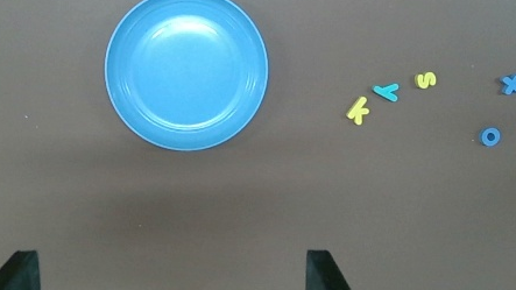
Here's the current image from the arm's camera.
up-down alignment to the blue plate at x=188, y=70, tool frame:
up by 51 mm
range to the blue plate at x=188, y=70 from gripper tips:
413 mm
